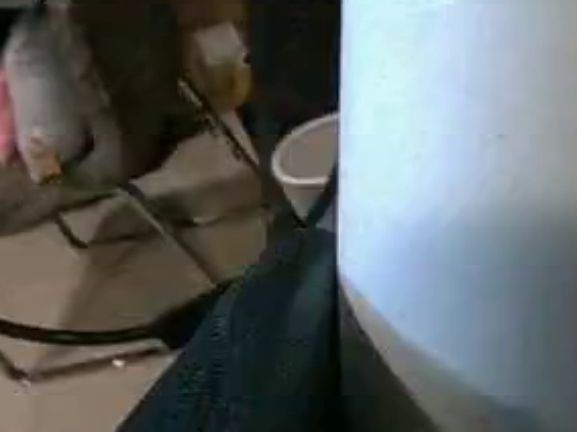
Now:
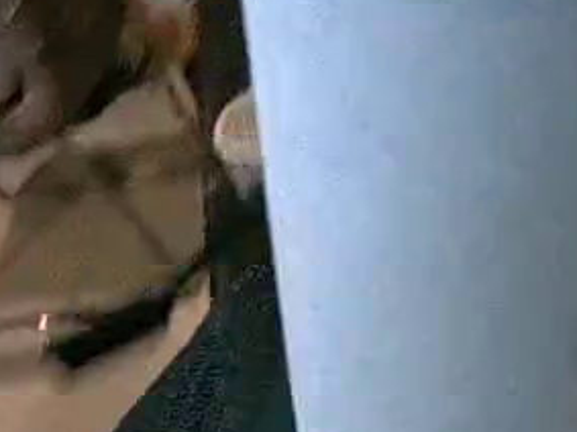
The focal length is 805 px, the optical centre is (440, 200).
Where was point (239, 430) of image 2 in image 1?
on the gripper
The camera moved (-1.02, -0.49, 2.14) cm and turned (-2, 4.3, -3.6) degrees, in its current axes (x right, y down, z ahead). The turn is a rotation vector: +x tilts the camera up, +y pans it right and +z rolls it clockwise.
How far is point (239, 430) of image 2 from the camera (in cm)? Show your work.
Same point in image 1: it moves with the camera, so can't triangulate
Depth ≈ 7.0 cm
